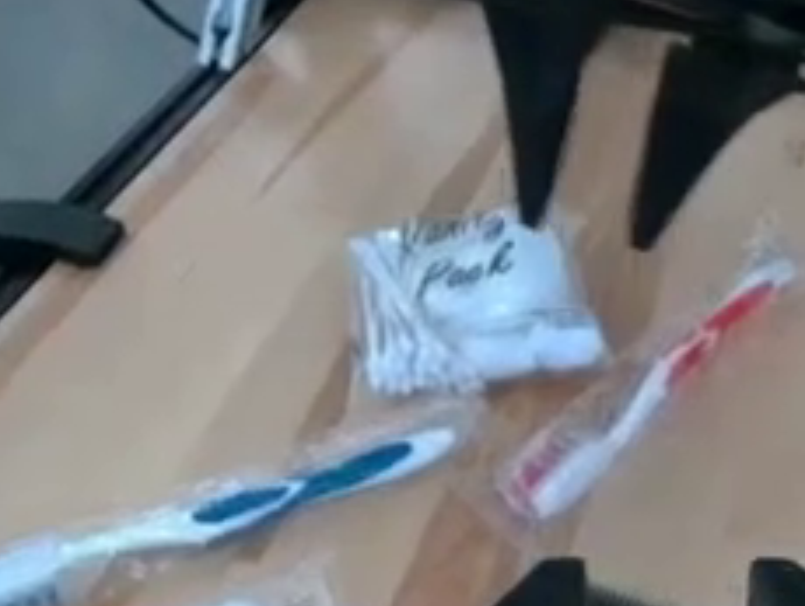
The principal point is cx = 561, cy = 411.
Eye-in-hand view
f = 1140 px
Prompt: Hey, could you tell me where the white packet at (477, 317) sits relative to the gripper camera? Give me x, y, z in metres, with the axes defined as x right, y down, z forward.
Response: [-0.028, -0.032, 0.394]

